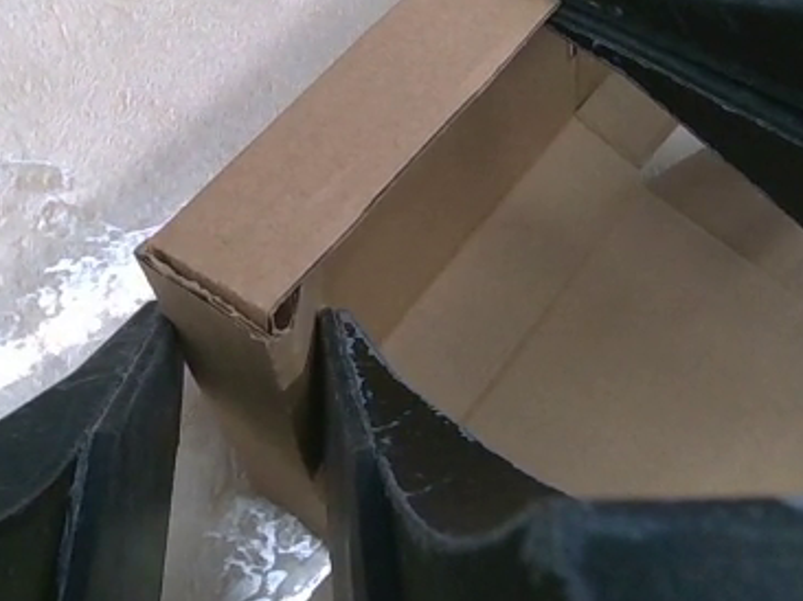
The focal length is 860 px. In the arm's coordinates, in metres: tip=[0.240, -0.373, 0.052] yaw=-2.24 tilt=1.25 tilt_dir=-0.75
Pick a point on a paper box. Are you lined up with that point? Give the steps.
Paper box: at (352, 159)
Where the gripper would land if lowered vertically: (252, 328)
Gap right in the picture ≈ 0.008 m
Gap up in the picture ≈ 0.018 m
Picture right, in the arm's axes = (cos(yaw), sin(yaw)) = (cos(-2.24), sin(-2.24)) = (-0.620, -0.784)
Picture up, in the arm's axes = (-sin(yaw), cos(yaw)) = (0.784, -0.620)
Move = gap right * picture right + gap up * picture up = 0.008 * (-0.620, -0.784) + 0.018 * (0.784, -0.620) = (0.009, -0.017) m
New position = tip + move = (0.240, -0.373) + (0.009, -0.017) = (0.249, -0.390) m
Length of the move = sqrt(0.009^2 + (-0.017)^2) = 0.019 m
Lined up (within 0.02 m)? 0.019 < 0.02, so yes
